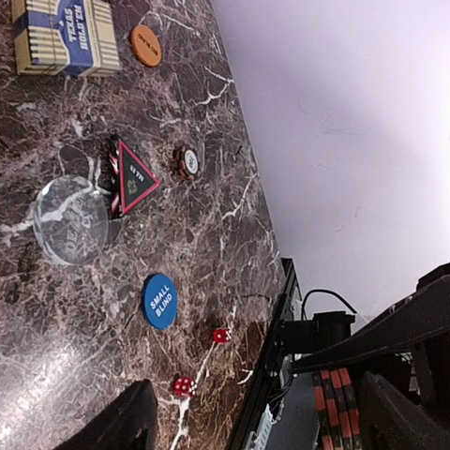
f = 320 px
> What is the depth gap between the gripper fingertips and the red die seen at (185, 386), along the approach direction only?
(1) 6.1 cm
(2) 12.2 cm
(2) 12.2 cm
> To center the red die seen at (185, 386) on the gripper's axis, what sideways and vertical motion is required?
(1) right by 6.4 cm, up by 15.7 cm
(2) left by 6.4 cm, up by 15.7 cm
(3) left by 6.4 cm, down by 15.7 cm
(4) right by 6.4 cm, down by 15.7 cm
(3) left by 6.4 cm, down by 15.7 cm
